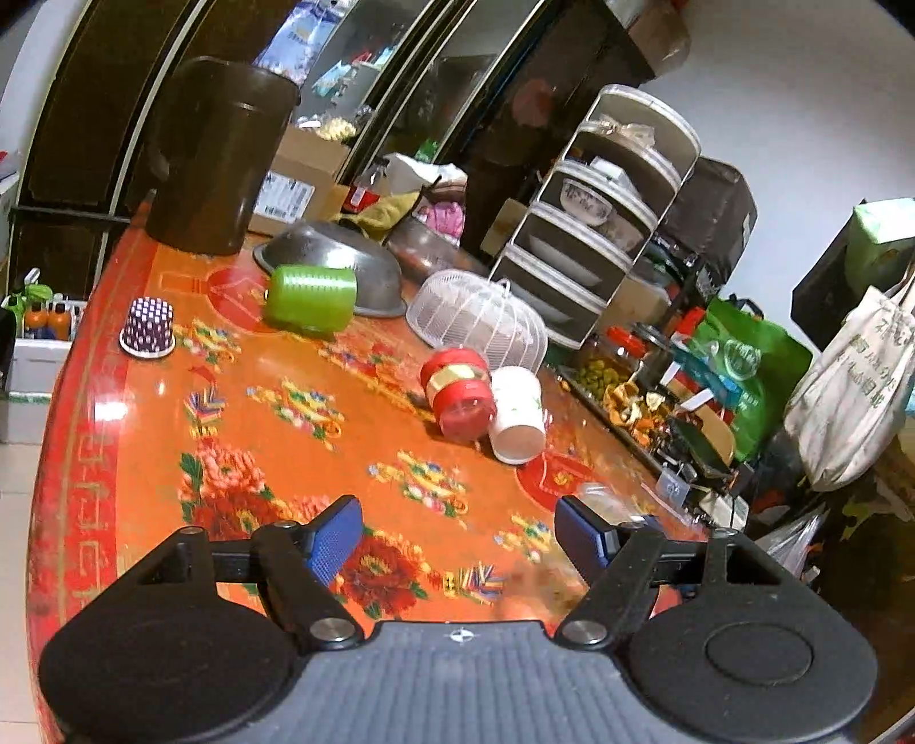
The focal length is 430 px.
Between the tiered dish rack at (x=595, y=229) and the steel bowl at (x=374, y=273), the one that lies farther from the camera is the tiered dish rack.
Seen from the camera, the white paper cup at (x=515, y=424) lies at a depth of 38.4cm.
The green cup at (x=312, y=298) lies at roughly 39.2cm from the camera.
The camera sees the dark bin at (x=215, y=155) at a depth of 39.2cm.
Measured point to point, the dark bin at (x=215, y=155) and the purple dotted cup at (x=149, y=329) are 29.8cm apart.
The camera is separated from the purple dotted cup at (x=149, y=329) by 24.8cm.
